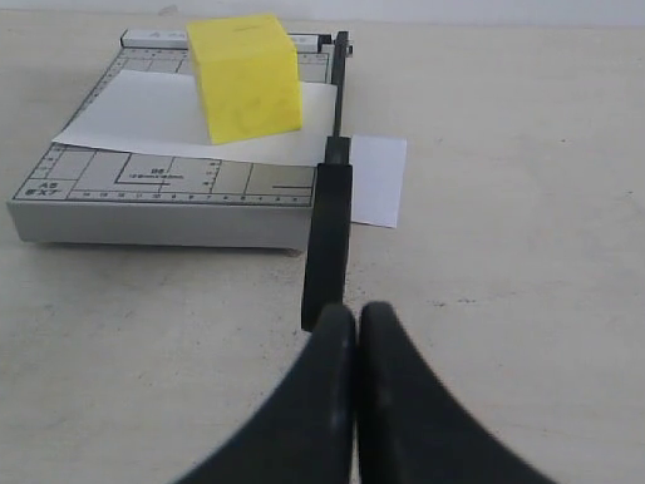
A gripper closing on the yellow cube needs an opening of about 6.3 cm.
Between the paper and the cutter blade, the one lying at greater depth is the paper.
